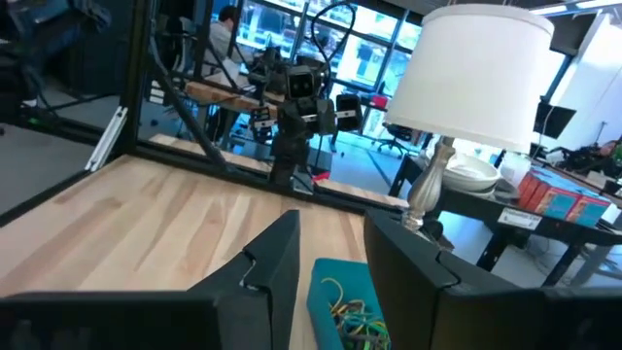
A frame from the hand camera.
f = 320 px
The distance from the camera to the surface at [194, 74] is 186.2 cm.
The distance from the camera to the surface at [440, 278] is 6.4 cm.
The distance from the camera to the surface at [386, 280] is 8.7 cm.
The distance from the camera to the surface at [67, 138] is 73.1 cm.
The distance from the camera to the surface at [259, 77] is 156.6 cm.
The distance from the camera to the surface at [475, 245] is 242.0 cm.
